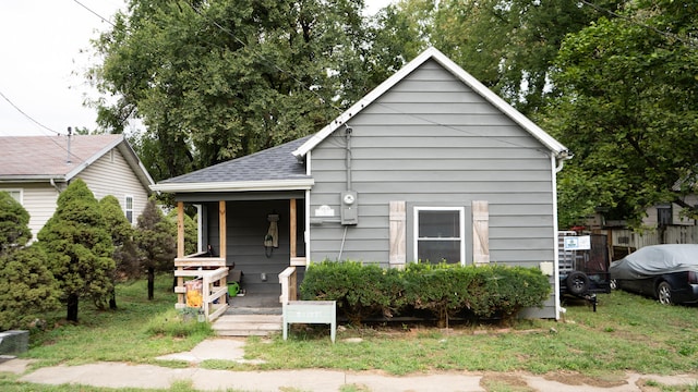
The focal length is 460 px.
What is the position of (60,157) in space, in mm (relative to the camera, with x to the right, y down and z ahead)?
(-9602, -1289, 15367)

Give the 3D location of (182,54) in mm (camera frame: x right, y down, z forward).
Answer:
(-7211, -6123, 20016)

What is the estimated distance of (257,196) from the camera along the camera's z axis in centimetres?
850

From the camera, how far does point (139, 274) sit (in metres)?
11.1

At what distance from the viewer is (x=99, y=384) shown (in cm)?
522

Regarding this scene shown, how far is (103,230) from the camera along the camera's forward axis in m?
8.58

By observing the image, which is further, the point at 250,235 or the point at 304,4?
the point at 304,4

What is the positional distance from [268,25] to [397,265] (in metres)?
16.2

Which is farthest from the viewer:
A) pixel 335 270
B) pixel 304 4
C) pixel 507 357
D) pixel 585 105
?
pixel 304 4

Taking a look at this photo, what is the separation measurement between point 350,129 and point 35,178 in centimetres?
1081

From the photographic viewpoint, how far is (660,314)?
30.0 feet

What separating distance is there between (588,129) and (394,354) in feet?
37.5

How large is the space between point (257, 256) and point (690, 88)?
12.3m

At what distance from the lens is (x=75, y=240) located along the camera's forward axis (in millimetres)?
8273

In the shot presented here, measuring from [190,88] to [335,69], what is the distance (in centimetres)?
625

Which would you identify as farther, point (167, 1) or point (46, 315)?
point (167, 1)

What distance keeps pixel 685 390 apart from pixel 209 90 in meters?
17.8

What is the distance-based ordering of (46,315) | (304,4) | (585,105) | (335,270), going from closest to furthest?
(335,270), (46,315), (585,105), (304,4)

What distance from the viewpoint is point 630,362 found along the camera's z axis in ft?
19.6

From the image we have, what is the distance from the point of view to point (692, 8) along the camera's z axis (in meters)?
11.5

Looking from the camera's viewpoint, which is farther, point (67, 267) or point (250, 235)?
point (250, 235)

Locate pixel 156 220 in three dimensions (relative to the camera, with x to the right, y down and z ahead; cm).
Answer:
(-511, 65, 1226)

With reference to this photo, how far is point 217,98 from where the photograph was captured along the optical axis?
19562mm
